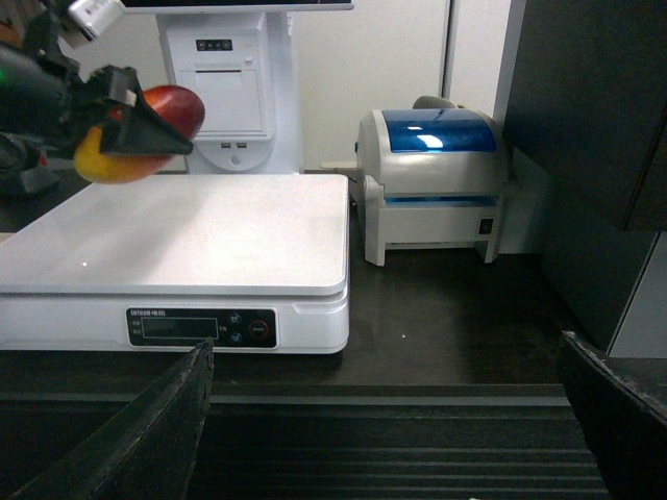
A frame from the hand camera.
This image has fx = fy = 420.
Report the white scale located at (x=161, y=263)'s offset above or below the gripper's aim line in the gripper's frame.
12.7 centimeters down
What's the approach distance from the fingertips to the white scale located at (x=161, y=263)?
25.4 centimeters
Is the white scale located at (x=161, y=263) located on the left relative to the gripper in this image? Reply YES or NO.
YES
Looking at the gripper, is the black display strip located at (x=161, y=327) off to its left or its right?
left
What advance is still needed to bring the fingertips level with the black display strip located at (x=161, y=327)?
20.9 centimeters
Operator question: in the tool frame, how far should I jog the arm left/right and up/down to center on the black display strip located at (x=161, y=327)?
17.0 centimeters left, 16.5 centimeters down
